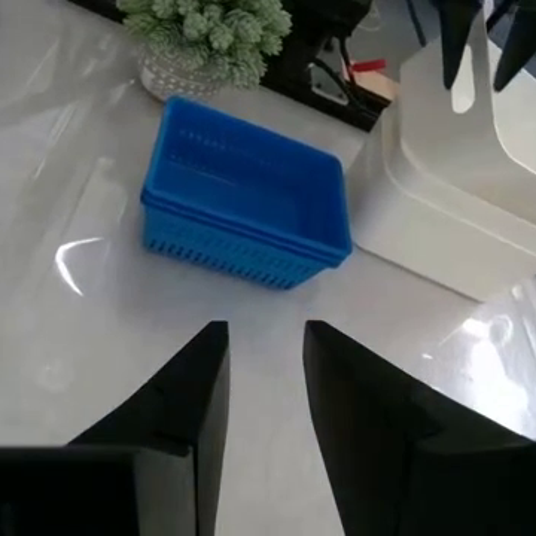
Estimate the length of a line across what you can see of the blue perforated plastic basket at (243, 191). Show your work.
True size ~ 12.2 cm
Edges: (229, 273), (272, 132)
Apparent size = sqrt((272 - 229)**2 + (273 - 132)**2) = 147 px
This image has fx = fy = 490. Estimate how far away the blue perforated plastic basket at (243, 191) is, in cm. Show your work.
Depth = focal length * true size / apparent size = 490 * 12.2 / 147 = 40.7 cm
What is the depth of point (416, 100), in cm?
41.8
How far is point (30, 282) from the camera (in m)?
0.32
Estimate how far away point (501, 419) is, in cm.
40.4
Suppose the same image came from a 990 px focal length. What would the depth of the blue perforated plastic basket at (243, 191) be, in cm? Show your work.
Depth = focal length * true size / apparent size = 990 * 12.2 / 147 = 82.2 cm
